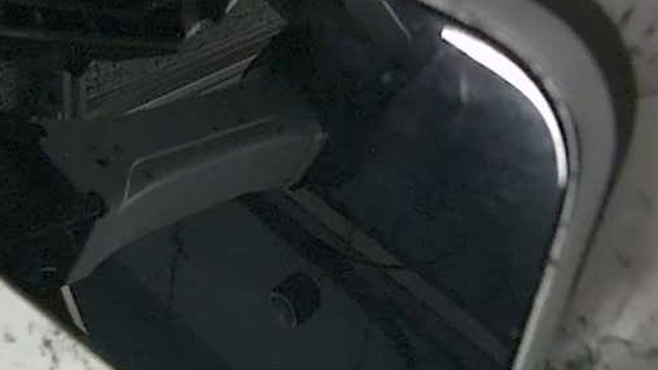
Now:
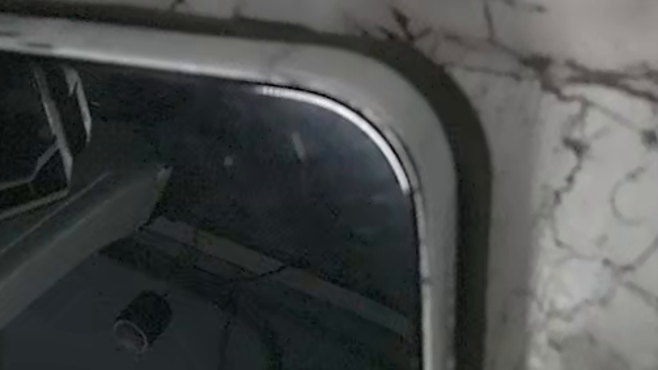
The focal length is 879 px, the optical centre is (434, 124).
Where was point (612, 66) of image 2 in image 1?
out of view
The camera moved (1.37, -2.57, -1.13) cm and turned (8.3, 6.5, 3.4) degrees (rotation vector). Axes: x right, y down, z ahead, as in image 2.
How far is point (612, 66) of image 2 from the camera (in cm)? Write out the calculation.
In image 1: out of view, so can't triangulate
Estimated depth: about 8.7 cm
